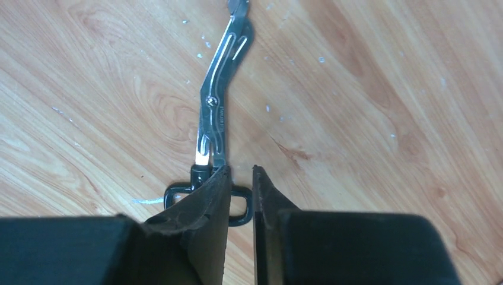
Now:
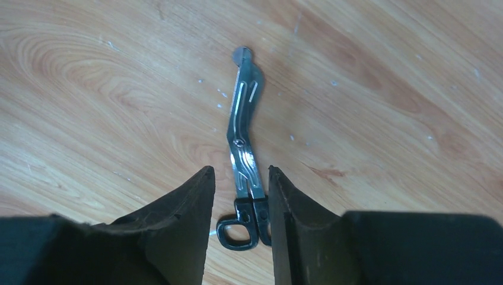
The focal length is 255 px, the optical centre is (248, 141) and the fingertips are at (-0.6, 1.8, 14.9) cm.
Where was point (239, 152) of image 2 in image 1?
[211, 112]
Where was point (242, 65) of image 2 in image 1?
[236, 14]
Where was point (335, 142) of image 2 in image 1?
[308, 123]
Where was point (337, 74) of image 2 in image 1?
[326, 51]
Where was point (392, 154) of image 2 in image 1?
[357, 145]
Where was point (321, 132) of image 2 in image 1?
[297, 109]
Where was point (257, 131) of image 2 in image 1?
[233, 93]
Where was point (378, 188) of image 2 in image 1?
[337, 177]
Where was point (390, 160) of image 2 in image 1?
[354, 151]
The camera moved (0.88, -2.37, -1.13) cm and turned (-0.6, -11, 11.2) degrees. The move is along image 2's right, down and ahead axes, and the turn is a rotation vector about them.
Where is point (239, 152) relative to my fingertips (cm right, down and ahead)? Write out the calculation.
In image 1: (211, 112)
Lens distortion: small
Corrected for the turn = (211, 112) rotated by (0.6, 11, -11.2) degrees = (255, 113)
Disparity in y = 113 − 152 = -39 px
Pixels from centre = 113 − 141 = -28 px
Depth = (focal length × move down − pixels from centre × move ahead) / disparity = (255 × (-2.37) − (-28) × (-1.13)) / (-39) = (-604.35 − 31.64) / (-39) = -635.99 / (-39) = 16.3 cm
Right of the camera = (x − centre x) × depth / focal length = (239 − 248) × 16.3 / 255 = -0.6 cm
Down from the camera = (y − centre y) × depth / focal length = (152 − 141) × 16.3 / 255 = 0.7 cm
From the fingertips = (right, down, depth) − fingertips = (-0.6, 0.7, 16.3) − (-0.6, 1.8, 14.9) = (0.0, -1.1, 1.4) cm
Between the fingers? no
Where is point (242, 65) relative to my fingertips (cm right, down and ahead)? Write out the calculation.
In image 1: (236, 14)
Lens distortion: small
Corrected for the turn = (236, 14) rotated by (0.6, 11, -11.2) degrees = (260, 11)
Disparity in y = 11 − 65 = -54 px
Pixels from centre = 11 − 141 = -130 px
Depth = (focal length × move down − pixels from centre × move ahead) / disparity = (255 × (-2.37) − (-130) × (-1.13)) / (-54) = (-604.35 − 146.9) / (-54) = -751.25 / (-54) = 13.9 cm
Right of the camera = (x − centre x) × depth / focal length = (242 − 248) × 13.9 / 255 = -0.3 cm
Down from the camera = (y − centre y) × depth / focal length = (65 − 141) × 13.9 / 255 = -4.1 cm
From the fingertips = (right, down, depth) − fingertips = (-0.3, -4.1, 13.9) − (-0.6, 1.8, 14.9) = (0.3, -5.9, -1.0) cm
Between the fingers? no
